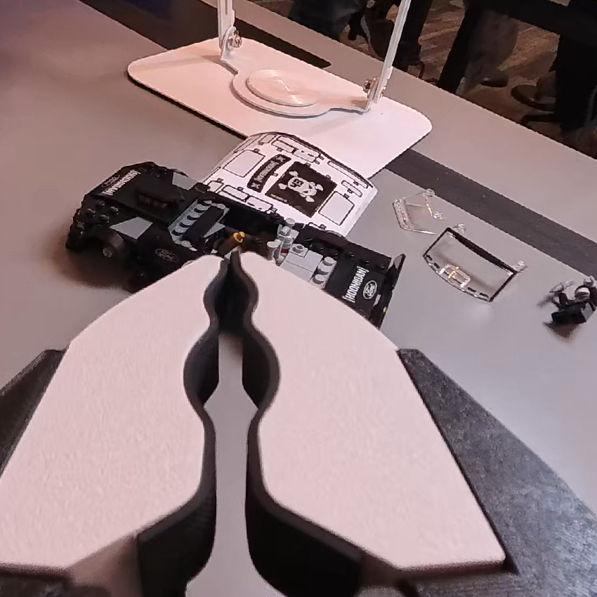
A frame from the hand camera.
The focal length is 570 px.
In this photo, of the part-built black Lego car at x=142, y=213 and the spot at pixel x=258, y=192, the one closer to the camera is the part-built black Lego car at x=142, y=213.
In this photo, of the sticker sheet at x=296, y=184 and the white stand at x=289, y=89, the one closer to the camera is the sticker sheet.
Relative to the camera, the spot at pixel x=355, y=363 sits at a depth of 9.5 cm.
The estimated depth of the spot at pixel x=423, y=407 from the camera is 8.8 cm.
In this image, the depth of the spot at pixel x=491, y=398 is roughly 28.0 cm.
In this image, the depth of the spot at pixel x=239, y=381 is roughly 24.8 cm.
